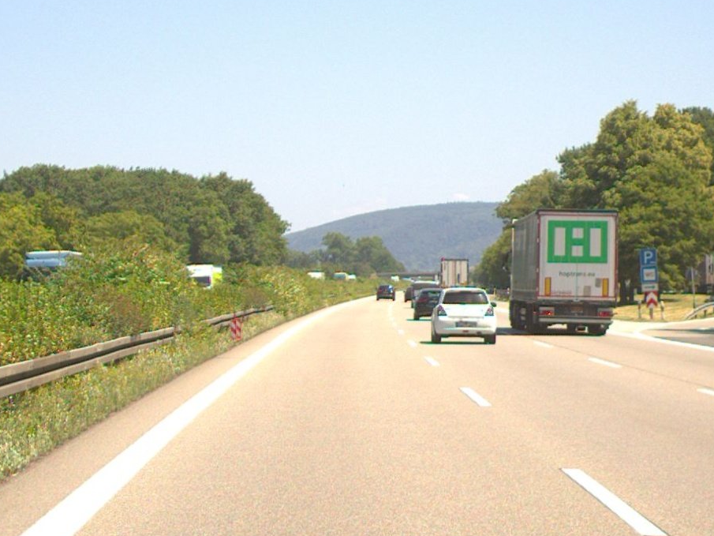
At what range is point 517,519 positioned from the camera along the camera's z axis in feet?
57.1

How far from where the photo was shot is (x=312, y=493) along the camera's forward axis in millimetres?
19621

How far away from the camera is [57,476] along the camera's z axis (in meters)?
21.1

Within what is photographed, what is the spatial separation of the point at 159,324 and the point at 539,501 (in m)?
23.6

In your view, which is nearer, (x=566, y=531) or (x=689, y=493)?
(x=566, y=531)

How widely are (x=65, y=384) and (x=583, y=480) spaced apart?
9.72 meters

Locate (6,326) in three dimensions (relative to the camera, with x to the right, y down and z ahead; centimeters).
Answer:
(-328, 54, 2529)

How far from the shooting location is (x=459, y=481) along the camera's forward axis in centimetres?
2070

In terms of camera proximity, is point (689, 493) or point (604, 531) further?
point (689, 493)

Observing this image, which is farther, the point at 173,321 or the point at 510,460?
the point at 173,321

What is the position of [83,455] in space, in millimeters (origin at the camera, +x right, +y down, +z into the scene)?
(-2368, 1614, 23343)

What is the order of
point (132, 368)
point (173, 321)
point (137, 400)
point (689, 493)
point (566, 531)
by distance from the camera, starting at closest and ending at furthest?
1. point (566, 531)
2. point (689, 493)
3. point (137, 400)
4. point (132, 368)
5. point (173, 321)

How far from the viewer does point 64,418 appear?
85.4 ft

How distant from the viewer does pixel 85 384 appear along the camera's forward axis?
30209 mm

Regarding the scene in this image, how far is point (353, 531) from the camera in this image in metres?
16.6

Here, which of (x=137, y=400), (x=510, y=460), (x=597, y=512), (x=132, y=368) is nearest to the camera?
(x=597, y=512)

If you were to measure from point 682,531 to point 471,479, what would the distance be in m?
4.74

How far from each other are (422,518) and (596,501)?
174cm

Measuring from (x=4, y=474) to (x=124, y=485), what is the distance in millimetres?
915

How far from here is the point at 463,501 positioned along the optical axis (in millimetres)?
18854

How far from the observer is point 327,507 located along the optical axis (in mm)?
18360

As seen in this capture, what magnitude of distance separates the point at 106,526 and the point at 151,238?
3842cm

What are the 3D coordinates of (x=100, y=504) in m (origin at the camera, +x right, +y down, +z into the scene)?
(-1.74, 1.59, 18.32)
